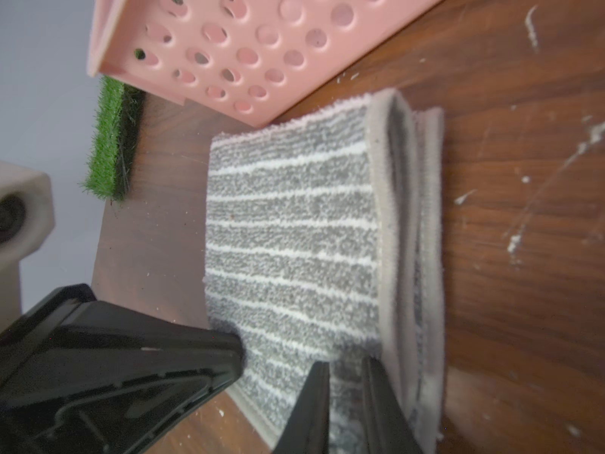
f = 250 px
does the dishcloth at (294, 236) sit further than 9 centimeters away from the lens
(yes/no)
yes
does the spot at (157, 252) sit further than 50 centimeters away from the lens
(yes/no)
no
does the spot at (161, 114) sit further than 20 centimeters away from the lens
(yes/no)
yes
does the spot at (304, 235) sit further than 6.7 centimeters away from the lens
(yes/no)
yes
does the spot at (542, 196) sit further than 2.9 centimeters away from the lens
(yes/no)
yes
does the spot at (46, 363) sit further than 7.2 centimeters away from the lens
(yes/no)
yes
